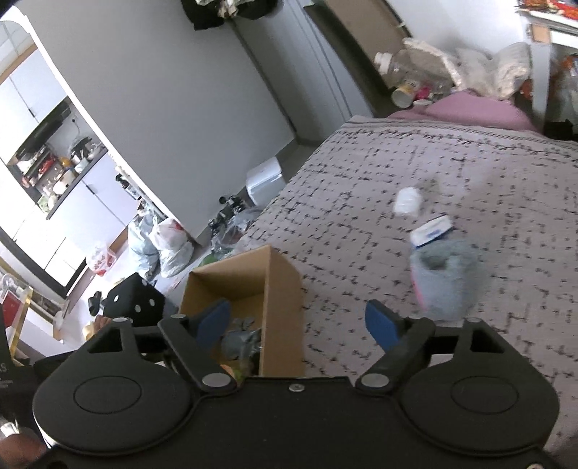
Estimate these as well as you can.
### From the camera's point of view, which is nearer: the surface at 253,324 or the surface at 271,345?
the surface at 271,345

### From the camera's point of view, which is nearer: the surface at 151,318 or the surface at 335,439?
the surface at 335,439

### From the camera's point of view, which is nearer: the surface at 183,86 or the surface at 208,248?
the surface at 183,86

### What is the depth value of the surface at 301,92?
about 132.5 centimeters

